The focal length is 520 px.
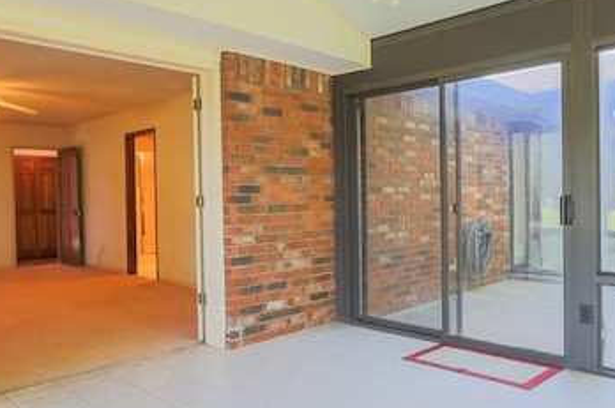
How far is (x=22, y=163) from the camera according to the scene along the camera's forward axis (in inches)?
358

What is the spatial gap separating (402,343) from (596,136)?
1.97 m

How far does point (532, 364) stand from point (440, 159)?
159cm

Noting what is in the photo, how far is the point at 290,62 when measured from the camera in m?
4.26

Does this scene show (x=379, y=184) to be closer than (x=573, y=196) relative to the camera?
No

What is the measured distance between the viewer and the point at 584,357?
3.37 metres

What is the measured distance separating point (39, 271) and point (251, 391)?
6260 millimetres

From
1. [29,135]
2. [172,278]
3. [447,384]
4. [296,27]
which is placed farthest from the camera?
[29,135]

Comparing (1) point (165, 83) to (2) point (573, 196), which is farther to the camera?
(1) point (165, 83)

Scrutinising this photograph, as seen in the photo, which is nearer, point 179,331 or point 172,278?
point 179,331

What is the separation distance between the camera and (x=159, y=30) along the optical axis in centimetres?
338

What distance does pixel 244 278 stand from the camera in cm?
395

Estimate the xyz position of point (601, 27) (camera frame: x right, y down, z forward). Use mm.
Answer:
(1777, -1069, 3237)

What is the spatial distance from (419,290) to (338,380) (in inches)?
61.1

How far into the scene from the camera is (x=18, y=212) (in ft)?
29.3

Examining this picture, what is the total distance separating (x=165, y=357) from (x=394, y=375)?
162 centimetres

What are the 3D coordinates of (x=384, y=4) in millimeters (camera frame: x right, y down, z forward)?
(553, -1454, 3835)

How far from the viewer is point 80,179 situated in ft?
28.1

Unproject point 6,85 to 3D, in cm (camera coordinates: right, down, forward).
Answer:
(-341, -133, 574)

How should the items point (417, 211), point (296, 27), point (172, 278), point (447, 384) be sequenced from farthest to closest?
point (172, 278) > point (417, 211) > point (296, 27) > point (447, 384)

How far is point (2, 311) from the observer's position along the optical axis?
513 cm

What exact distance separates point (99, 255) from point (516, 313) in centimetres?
661

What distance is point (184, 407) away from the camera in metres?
2.80
